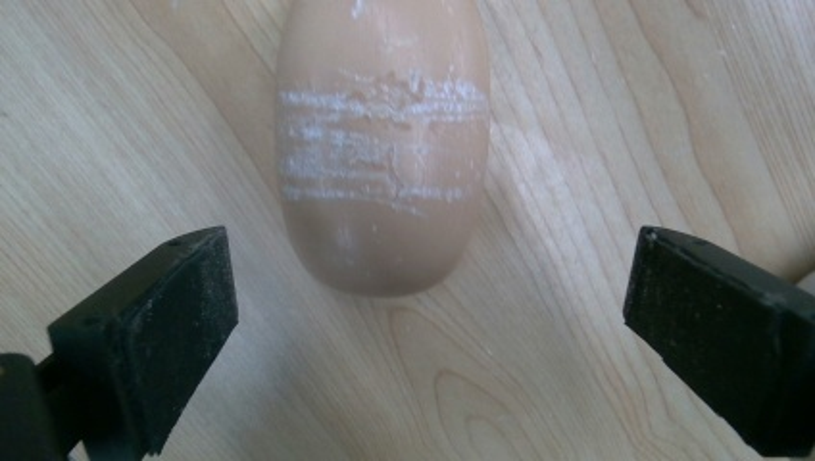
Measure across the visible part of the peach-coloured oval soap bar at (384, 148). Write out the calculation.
True size ~ 5.4 cm
Opposite edges: (277, 148), (487, 148)
Size in the image = 487 - 277 = 210 px
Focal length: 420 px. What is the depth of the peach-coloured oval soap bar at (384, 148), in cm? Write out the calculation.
Depth = focal length * true size / size in the image = 420 * 5.4 / 210 = 10.8 cm
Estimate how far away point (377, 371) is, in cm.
14.5
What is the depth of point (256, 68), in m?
0.121
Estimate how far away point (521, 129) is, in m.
0.128
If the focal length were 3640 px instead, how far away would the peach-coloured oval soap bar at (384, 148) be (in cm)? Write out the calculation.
Depth = focal length * true size / size in the image = 3640 * 5.4 / 210 = 93.6 cm
